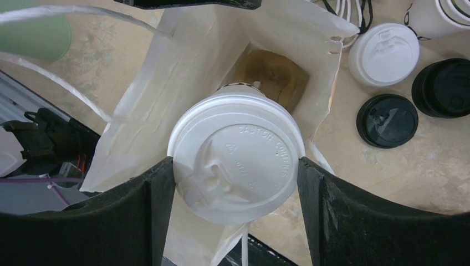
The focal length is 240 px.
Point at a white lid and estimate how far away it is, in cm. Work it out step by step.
Location: (235, 146)
Edge pixels: (178, 190), (294, 122)
Span in pixels = √((294 − 178)² + (190 − 122)²) = 134 px
Physical span ≈ 8.2 cm
Distance = focal length × physical span ÷ span in pixels = 240 × 8.2 ÷ 134 = 14.7 cm
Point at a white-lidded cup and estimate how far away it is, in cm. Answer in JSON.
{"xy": [428, 21], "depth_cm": 31.0}
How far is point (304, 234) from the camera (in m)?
0.453
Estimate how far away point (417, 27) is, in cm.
33.8
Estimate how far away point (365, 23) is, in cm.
38.6
